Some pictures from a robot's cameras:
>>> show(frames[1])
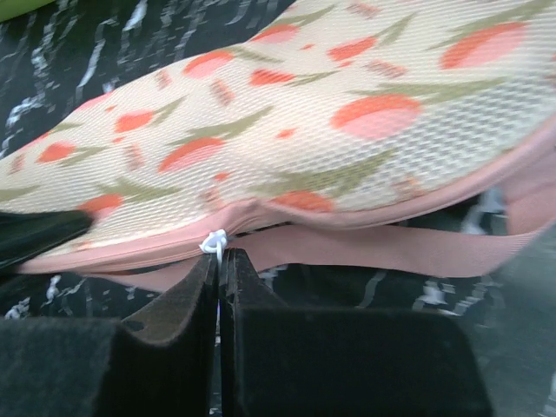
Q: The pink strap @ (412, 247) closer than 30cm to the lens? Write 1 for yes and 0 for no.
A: 1
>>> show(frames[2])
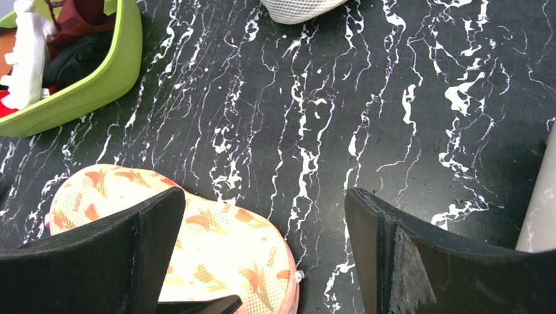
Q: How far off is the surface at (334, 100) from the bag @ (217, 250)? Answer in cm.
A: 23.4
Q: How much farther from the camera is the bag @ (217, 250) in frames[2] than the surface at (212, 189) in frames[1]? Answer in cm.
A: 16.8
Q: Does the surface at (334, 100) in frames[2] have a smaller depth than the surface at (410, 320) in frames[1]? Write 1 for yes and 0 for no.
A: 0
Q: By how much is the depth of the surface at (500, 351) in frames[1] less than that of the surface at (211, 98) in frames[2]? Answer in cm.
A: 24.8
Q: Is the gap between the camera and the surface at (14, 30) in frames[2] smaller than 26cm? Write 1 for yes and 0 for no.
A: 0
